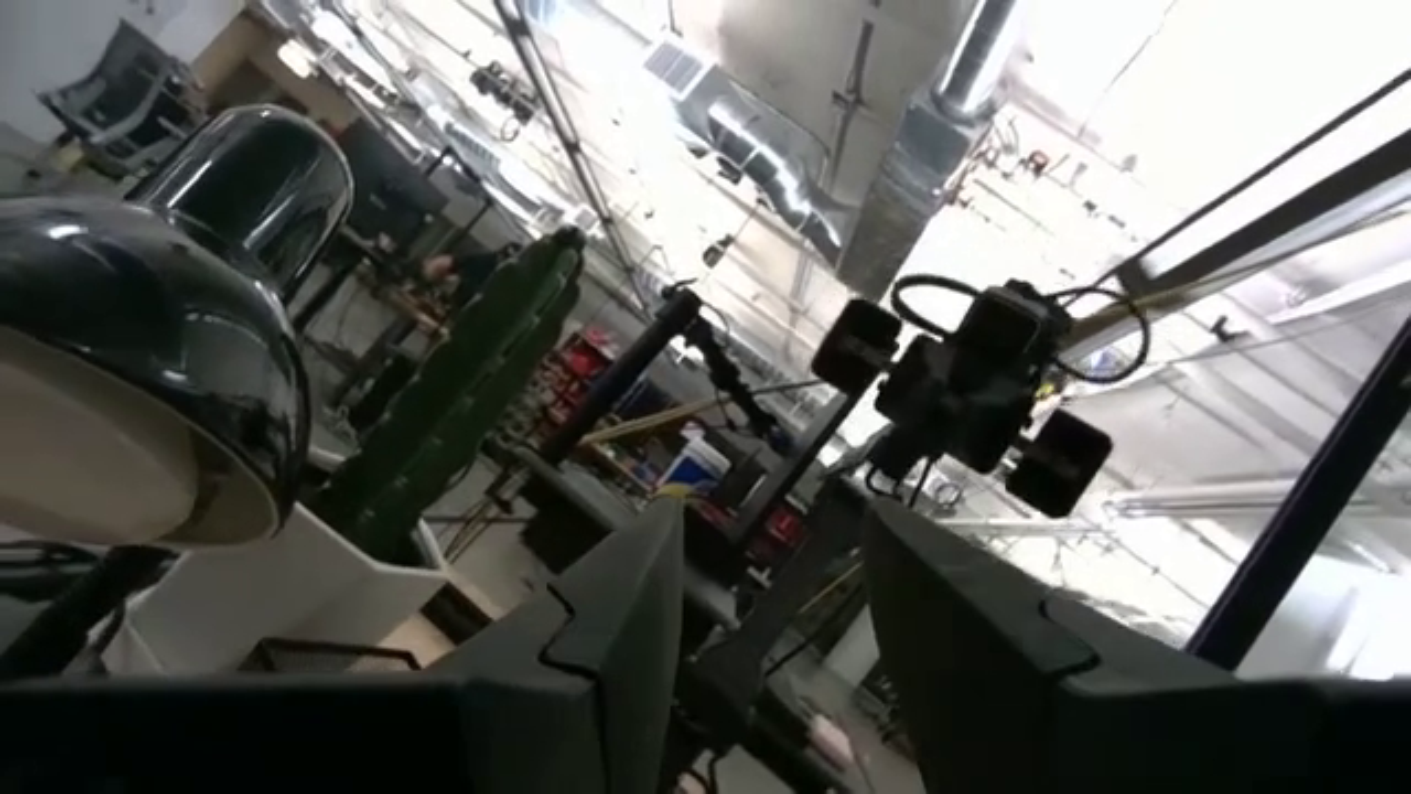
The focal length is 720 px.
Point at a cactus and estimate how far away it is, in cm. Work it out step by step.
Position in the image: (384, 486)
Edges: (428, 358), (500, 414)
Apparent span = √((500 - 428)² + (414 - 358)²) = 91 px
True span ≈ 5.7 cm
Depth = focal length · true span / apparent span = 720 · 5.7 / 91 = 45.1 cm
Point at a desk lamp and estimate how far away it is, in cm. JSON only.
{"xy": [155, 387], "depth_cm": 17.7}
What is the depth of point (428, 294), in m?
4.202
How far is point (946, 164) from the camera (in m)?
2.841
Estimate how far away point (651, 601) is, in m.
0.076
